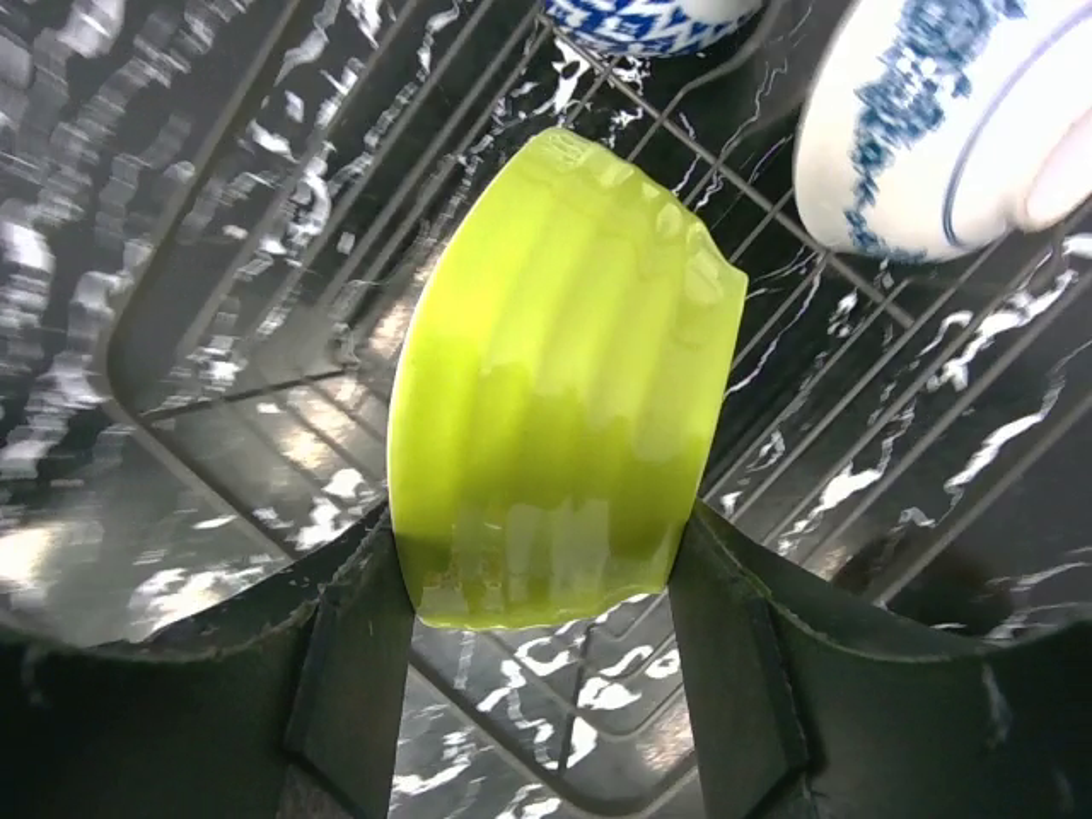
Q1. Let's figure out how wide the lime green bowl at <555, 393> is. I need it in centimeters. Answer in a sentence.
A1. The estimated width of the lime green bowl at <555, 393> is 5.2 cm.

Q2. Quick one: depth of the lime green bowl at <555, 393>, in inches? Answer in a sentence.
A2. In this image, the depth of the lime green bowl at <555, 393> is roughly 4.0 in.

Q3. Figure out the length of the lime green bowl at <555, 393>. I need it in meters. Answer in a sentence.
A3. At full length, the lime green bowl at <555, 393> measures close to 0.095 m.

